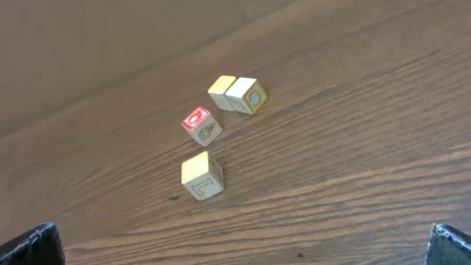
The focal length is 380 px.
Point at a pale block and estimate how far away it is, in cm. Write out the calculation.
Location: (200, 124)
Edges: (190, 114), (213, 139)
Apparent span = sqrt((213 - 190)^2 + (139 - 114)^2) = 34 px
Physical span ≈ 3.9 cm
Distance from the camera = focal length * physical span / apparent span = 380 * 3.9 / 34 = 43.6 cm
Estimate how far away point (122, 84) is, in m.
0.73
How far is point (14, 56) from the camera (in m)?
0.76
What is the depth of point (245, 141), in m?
0.41
